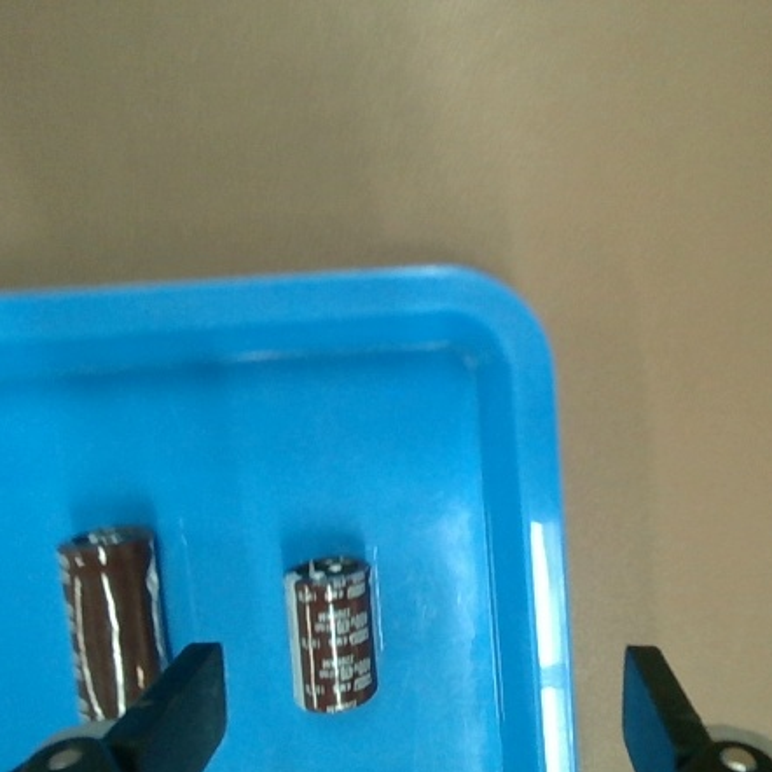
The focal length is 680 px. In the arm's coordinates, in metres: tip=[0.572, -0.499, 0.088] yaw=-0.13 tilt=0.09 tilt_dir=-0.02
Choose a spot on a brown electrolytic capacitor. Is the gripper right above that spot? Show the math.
Brown electrolytic capacitor: pixel (109, 575)
Spot straight below the gripper: (418, 573)
Gap right in the picture ~ -0.100 m
Gap up in the picture ~ 0.011 m
Picture right, in the arm's axes = (cos(yaw), sin(yaw)) = (cos(-0.13), sin(-0.13)) = (0.992, -0.130)
Picture up, in the arm's axes = (-sin(yaw), cos(yaw)) = (0.130, 0.992)
Move = gap right * picture right + gap up * picture up = -0.100 * (0.992, -0.130) + 0.011 * (0.130, 0.992) = (-0.098, 0.024) m
New position = tip + move = (0.572, -0.499) + (-0.098, 0.024) = (0.474, -0.475) m
Distance to move = sqrt((-0.098)**2 + 0.024**2) = 0.101 m
Lined up (within 0.02 m)? 0.101 >= 0.02, so no
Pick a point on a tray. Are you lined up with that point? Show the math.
Tray: pixel (276, 420)
Spot straight below the gripper: (418, 573)
Gap right in the picture ~ -0.050 m
Gap up in the picture ~ 0.059 m
Picture right, in the arm's axes = (cos(yaw), sin(yaw)) = (cos(-0.13), sin(-0.13)) = (0.992, -0.130)
Picture up, in the arm's axes = (-sin(yaw), cos(yaw)) = (0.130, 0.992)
Move = gap right * picture right + gap up * picture up = -0.050 * (0.992, -0.130) + 0.059 * (0.130, 0.992) = (-0.042, 0.065) m
New position = tip + move = (0.572, -0.499) + (-0.042, 0.065) = (0.530, -0.434) m
Distance to move = sqrt((-0.042)**2 + 0.065**2) = 0.077 m
Lined up (within 0.02 m)? 0.077 >= 0.02, so no
